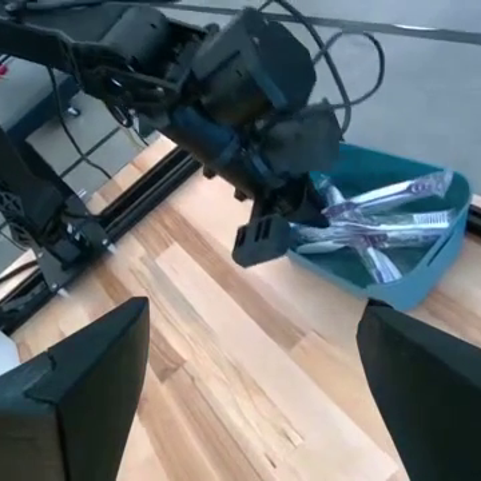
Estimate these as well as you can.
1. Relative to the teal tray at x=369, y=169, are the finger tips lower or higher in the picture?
lower
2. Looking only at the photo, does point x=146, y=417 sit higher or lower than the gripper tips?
lower
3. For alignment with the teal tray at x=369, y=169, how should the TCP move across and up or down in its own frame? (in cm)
right 17, down 4
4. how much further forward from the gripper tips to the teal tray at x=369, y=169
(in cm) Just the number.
40
